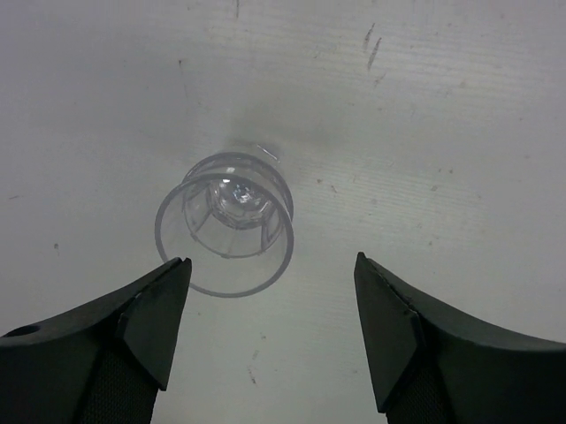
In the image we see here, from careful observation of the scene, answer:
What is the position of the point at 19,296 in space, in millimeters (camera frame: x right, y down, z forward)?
(-248, 75, 313)

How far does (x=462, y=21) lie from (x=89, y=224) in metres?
0.308

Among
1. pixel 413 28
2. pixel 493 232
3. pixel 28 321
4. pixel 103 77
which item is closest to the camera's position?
pixel 413 28

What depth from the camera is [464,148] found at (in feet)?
0.793

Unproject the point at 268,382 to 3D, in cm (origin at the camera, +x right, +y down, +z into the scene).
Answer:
(-2.0, 16.6, 34.1)

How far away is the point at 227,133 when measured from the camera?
0.807 ft

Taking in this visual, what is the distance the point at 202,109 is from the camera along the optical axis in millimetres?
240

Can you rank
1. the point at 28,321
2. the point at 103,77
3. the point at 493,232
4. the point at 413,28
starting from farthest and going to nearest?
the point at 28,321
the point at 493,232
the point at 103,77
the point at 413,28

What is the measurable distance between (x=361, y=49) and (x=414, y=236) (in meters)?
0.143

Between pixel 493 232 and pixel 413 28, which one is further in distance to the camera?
pixel 493 232

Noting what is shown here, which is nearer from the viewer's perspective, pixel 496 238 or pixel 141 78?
pixel 141 78

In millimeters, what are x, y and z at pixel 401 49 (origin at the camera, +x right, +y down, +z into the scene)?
(72, -106, 219)

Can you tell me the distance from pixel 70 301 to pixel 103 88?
0.647ft

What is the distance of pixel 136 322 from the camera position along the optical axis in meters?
0.093

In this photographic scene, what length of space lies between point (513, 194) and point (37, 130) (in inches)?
13.97

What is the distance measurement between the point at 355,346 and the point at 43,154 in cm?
30.4

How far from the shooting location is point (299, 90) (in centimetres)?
23.2

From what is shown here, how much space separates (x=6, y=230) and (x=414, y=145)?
1.095 ft

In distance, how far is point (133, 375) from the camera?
0.315 ft

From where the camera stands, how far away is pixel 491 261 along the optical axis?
0.904ft

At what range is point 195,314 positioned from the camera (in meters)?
0.312

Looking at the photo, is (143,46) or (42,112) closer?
(143,46)

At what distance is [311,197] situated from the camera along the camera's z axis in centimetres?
26.2
